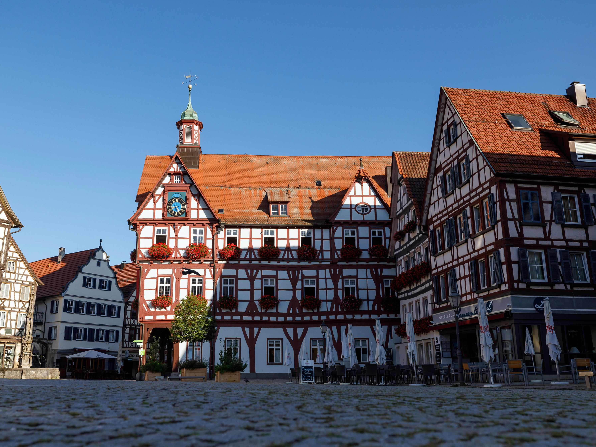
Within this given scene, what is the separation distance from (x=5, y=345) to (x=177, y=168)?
18.2 m

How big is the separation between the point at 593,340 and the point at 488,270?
487cm

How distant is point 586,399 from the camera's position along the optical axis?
34.1 ft

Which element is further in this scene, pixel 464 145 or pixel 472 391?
pixel 464 145

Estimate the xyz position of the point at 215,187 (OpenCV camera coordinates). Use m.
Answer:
(-5.85, -2.54, 42.53)

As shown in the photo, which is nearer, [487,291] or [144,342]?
[487,291]

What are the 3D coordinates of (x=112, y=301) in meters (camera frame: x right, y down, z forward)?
(-16.18, 6.82, 52.42)

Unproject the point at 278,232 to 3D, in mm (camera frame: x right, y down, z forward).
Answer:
(-1315, 601, 39644)

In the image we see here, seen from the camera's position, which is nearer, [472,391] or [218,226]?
[472,391]

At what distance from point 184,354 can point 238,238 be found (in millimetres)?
8084

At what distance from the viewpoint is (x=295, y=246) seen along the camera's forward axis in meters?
39.6

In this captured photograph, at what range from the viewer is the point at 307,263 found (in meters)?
39.2

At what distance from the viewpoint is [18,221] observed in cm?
3656

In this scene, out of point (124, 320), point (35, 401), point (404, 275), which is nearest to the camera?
point (35, 401)

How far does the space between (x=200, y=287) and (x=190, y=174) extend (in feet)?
25.2

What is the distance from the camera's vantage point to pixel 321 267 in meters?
39.1

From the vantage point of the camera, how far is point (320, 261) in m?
39.3

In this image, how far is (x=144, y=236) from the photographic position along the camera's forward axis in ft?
126

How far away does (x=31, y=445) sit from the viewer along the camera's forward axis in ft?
16.2

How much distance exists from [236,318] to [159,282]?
17.5 feet

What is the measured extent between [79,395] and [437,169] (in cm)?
2419

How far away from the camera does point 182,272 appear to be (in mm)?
38078

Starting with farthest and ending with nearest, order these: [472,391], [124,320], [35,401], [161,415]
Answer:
[124,320] > [472,391] > [35,401] > [161,415]
